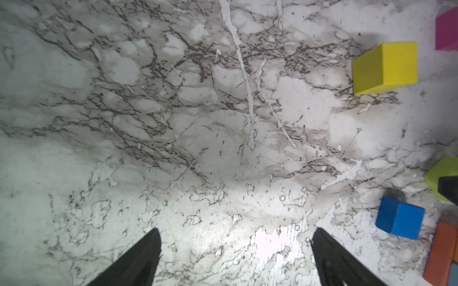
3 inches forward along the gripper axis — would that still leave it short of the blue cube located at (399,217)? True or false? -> False
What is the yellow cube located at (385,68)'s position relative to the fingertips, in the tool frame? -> I'd say 4.6 inches right, 3.3 inches up and 2.9 inches forward.
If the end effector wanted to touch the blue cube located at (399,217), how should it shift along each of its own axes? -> The fingertips will meet the blue cube located at (399,217) after a gripper-frame move of 6.0 inches right, 1.2 inches down and 1.6 inches forward.
